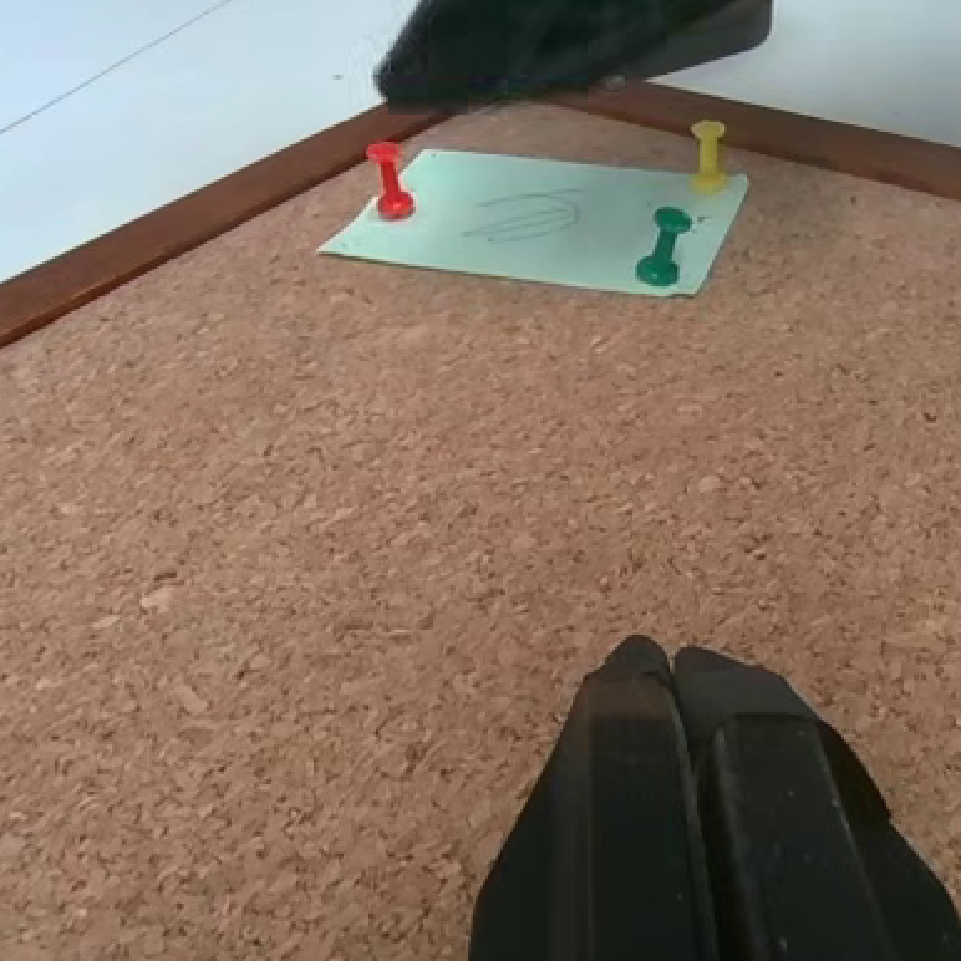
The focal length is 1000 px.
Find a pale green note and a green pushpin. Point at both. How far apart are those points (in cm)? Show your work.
Pale green note: at (539, 222), depth ≈ 19.6 cm
Green pushpin: at (665, 247), depth ≈ 17.8 cm
Offset across the image ≈ 2.6 cm
Depth offset = 19.6 - 17.8 = 1.8 cm
Straight-line distance = √(offset across the image² + depth offset²) = √(2.6² + 1.8²) = 3.2 cm
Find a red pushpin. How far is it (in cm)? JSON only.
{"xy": [392, 178], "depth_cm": 20.0}
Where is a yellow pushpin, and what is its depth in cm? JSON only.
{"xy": [710, 153], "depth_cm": 20.2}
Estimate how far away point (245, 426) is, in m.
0.154
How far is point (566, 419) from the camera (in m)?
0.150
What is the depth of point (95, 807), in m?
0.108
